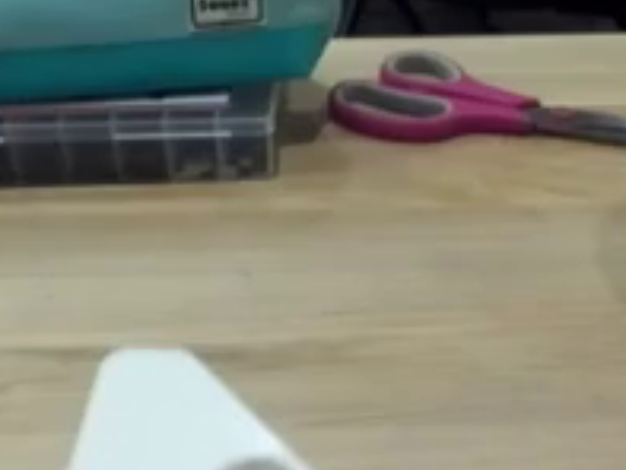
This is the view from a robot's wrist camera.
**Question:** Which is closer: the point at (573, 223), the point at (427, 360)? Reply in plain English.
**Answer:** In this photo, of the point at (573, 223) and the point at (427, 360), the one closer to the camera is the point at (427, 360).

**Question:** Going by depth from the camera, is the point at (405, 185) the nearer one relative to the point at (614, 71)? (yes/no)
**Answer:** yes

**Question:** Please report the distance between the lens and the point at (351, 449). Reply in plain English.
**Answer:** The z-distance from the camera to the point at (351, 449) is 40.4 cm.

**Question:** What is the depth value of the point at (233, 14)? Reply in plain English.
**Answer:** The camera is separated from the point at (233, 14) by 54.9 cm.

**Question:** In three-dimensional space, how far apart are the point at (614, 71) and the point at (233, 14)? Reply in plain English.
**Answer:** The 3D distance between the point at (614, 71) and the point at (233, 14) comes to 21.8 cm.

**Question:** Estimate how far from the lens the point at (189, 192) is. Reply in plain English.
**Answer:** The point at (189, 192) appears at a camera distance of 54.5 cm.

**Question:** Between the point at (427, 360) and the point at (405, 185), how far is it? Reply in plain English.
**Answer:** The 3D distance between the point at (405, 185) and the point at (427, 360) comes to 12.1 cm.

